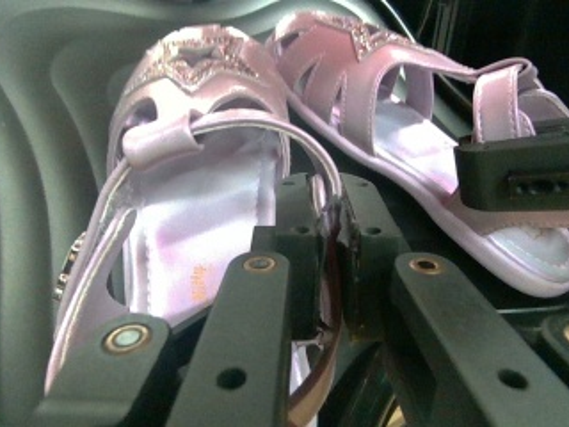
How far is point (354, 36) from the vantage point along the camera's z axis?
16.7 centimetres

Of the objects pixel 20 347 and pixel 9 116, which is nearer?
pixel 20 347

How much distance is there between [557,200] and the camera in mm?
119

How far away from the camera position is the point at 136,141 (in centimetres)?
9.7

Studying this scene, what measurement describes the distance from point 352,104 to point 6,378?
0.509 ft

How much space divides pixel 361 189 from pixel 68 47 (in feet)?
0.569

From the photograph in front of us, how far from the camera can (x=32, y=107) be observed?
173 millimetres

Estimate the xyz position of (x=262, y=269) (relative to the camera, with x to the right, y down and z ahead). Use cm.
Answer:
(-0.4, 1.1, 7.4)

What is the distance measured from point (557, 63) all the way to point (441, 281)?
1.398m

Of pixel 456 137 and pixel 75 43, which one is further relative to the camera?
pixel 456 137

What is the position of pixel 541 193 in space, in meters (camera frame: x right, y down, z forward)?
(0.083, -0.007, 0.121)

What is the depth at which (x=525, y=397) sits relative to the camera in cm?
4.5

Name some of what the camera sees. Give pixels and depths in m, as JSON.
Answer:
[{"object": "dark ridged tray", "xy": [16, 161], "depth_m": 0.158}]

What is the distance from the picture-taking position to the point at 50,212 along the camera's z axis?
149 millimetres

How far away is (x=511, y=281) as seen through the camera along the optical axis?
0.154m

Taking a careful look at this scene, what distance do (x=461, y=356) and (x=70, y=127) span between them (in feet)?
0.586

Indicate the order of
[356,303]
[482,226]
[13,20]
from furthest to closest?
[13,20] > [482,226] > [356,303]

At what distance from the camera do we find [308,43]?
0.175 m
